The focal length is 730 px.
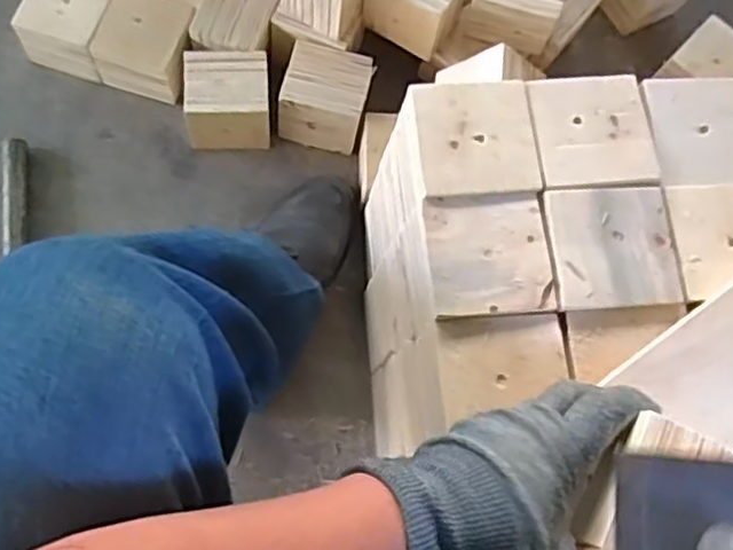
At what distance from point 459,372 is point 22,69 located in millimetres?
709

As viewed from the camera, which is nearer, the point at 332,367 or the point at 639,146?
the point at 639,146

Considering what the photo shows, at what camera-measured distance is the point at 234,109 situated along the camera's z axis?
787 mm

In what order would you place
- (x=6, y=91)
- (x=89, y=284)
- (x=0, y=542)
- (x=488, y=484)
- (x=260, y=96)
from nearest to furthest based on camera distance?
(x=0, y=542) < (x=89, y=284) < (x=488, y=484) < (x=260, y=96) < (x=6, y=91)

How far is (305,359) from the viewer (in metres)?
0.816

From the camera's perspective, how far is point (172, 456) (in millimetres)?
314

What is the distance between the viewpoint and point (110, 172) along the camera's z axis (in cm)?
84.4

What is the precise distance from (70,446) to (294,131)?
0.620 metres

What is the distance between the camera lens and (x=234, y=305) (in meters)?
0.440

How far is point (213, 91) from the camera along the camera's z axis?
0.787 m

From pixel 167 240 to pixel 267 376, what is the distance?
235 millimetres

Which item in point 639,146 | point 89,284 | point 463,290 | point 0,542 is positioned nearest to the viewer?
point 0,542

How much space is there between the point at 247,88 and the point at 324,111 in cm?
8.9

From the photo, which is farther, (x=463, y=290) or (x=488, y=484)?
(x=463, y=290)

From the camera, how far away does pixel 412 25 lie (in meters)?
0.826

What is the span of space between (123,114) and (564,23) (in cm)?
53.8

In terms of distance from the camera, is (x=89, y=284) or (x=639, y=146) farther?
(x=639, y=146)

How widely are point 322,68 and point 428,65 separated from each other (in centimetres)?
14.0

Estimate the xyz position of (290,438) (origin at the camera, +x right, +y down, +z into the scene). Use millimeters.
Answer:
(-82, 176, 787)

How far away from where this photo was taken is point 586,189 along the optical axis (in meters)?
0.559

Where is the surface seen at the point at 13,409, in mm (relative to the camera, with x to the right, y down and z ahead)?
(-140, 53, 281)

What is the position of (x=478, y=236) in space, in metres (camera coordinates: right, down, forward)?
(0.082, -0.028, 0.546)

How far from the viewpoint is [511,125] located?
1.873 ft
